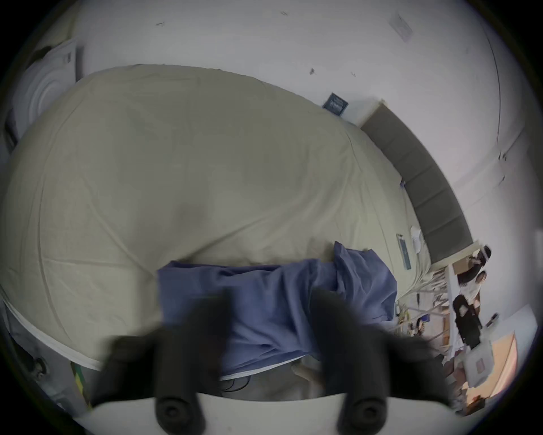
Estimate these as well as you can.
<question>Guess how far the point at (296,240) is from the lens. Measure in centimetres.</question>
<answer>approx. 27.8 cm</answer>
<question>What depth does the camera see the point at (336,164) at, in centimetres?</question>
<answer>approx. 49.3 cm</answer>
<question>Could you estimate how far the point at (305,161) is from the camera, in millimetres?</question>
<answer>approx. 408 mm</answer>
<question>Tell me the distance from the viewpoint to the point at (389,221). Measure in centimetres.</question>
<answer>approx. 52.6 cm</answer>
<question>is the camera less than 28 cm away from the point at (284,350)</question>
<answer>yes</answer>
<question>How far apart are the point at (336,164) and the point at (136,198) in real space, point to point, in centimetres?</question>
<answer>approx. 54.2 cm</answer>
